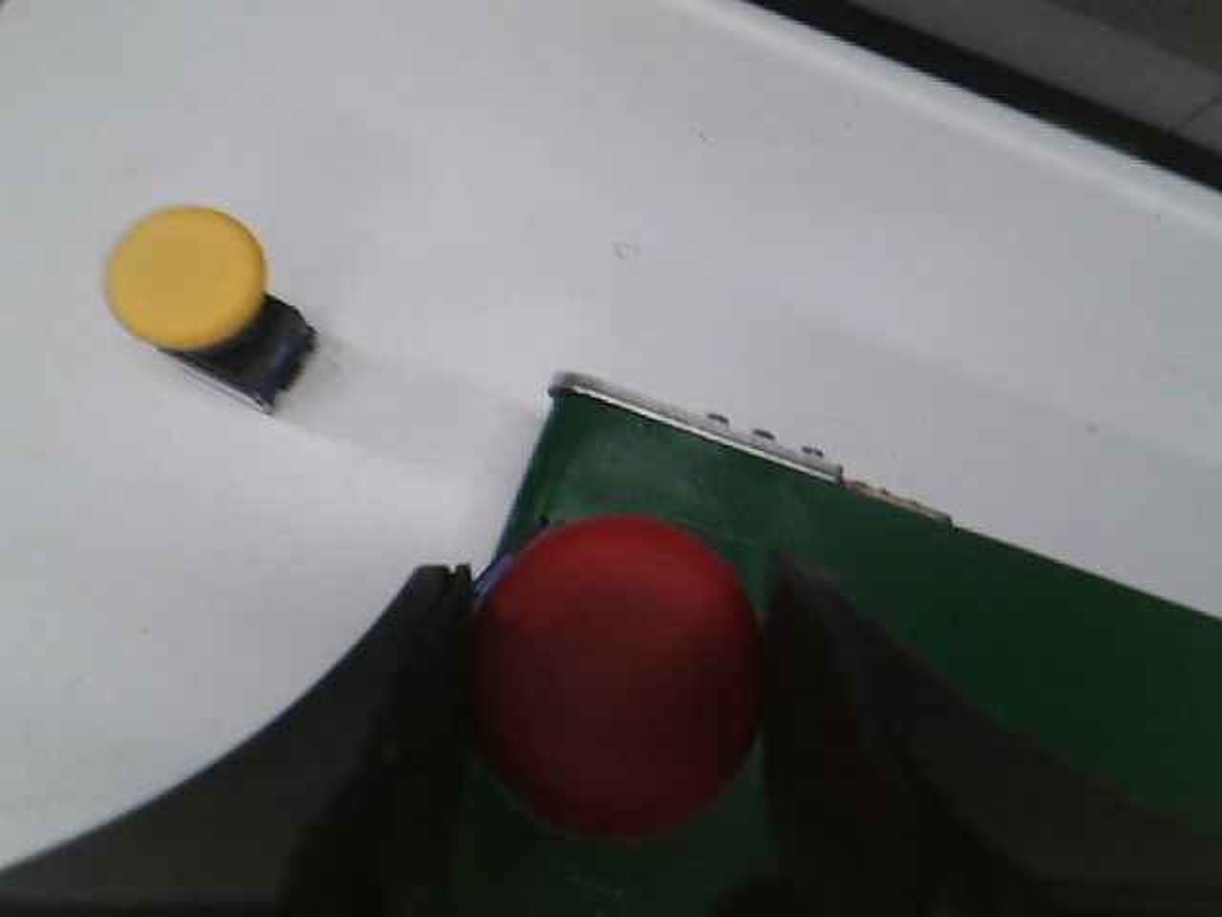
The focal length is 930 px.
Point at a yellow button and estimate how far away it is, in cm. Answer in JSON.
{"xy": [188, 268], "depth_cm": 23.7}
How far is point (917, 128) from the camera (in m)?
0.365
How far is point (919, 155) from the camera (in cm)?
36.2
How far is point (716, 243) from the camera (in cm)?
33.9
